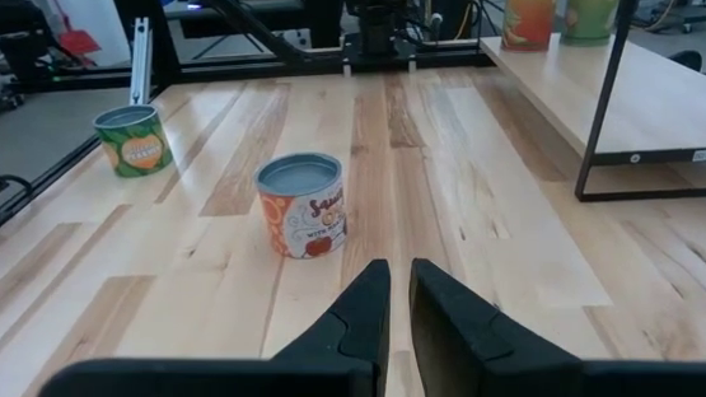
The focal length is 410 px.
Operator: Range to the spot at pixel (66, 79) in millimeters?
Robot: 773 mm.
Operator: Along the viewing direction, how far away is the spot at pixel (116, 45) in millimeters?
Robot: 3910 mm.
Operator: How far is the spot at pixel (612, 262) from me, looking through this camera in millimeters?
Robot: 291 mm.
